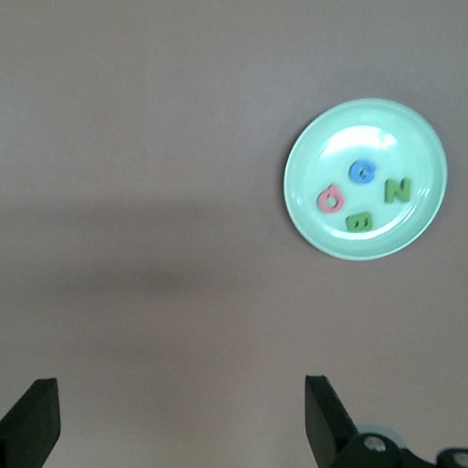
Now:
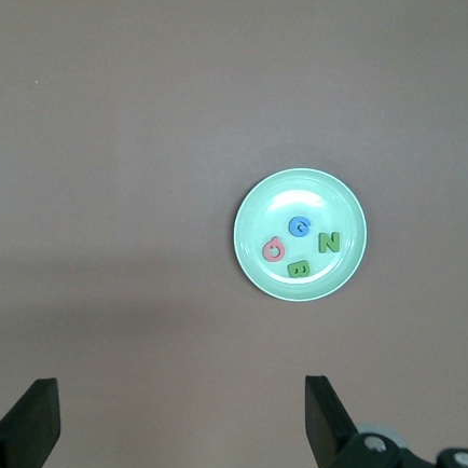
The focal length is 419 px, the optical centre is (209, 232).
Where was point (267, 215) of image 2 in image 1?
[325, 157]
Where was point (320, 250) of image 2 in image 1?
[387, 200]
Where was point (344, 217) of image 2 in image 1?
[418, 160]
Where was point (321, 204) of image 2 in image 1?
[391, 144]
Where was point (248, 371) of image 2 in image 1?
[297, 336]
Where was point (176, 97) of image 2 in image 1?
[216, 15]
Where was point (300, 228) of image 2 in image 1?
[363, 173]
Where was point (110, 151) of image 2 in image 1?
[139, 84]
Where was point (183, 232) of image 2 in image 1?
[225, 178]
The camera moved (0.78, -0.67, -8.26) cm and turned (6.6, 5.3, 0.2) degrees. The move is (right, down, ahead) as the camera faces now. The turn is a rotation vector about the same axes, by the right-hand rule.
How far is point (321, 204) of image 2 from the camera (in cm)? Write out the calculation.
Match in image 1: (391, 144)
Lens distortion: small
With the camera's turn undone = (391, 144) rotated by (-6.6, -5.3, -0.2) degrees = (344, 195)
Disparity in x = 344 - 321 = 23 px
Pixels from centre = 344 - 209 = 135 px
Depth = (focal length * move right - pixels from centre * move ahead) / disparity = (419 * 0.78 - 135 * (-8.26)) / 23 = (326.82 - (-1115.1)) / 23 = 1441.92 / 23 = 62.7 cm
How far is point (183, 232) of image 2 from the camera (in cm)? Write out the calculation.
Match in image 1: (225, 178)
Lens distortion: small
With the camera's turn undone = (225, 178) rotated by (-6.6, -5.3, -0.2) degrees = (186, 227)
Disparity in y = 227 - 232 = -5 px, too small to triangulate
Depth by eye: about 63.6 cm
